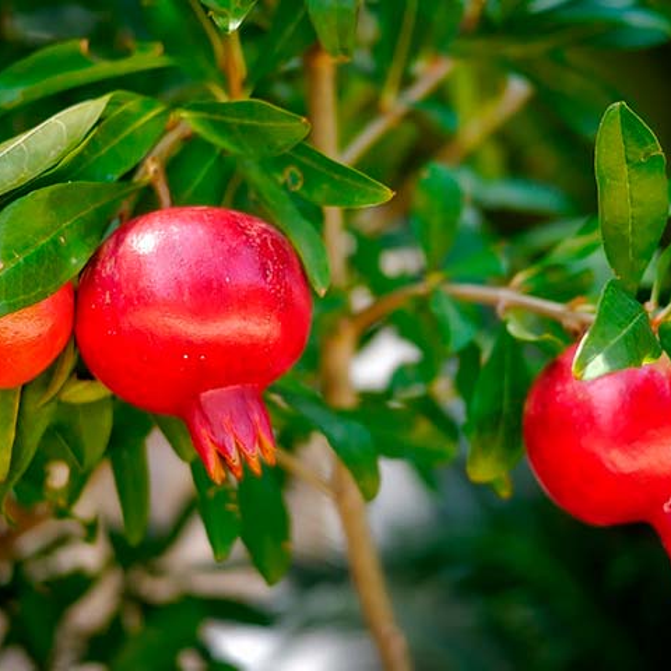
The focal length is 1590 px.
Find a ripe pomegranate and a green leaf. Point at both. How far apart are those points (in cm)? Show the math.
Ripe pomegranate: pixel (196, 325), depth ≈ 44.3 cm
Green leaf: pixel (20, 257), depth ≈ 45.0 cm
Difference across the image ≈ 5.4 cm
Depth difference = 45.0 - 44.3 = 0.7 cm
Straight-line distance = sqrt(difference across the image^2 + depth difference^2) = sqrt(5.4^2 + 0.7^2) = 5.4 cm
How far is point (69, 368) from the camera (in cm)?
48.5
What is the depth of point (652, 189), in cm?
48.9
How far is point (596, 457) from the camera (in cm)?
48.4
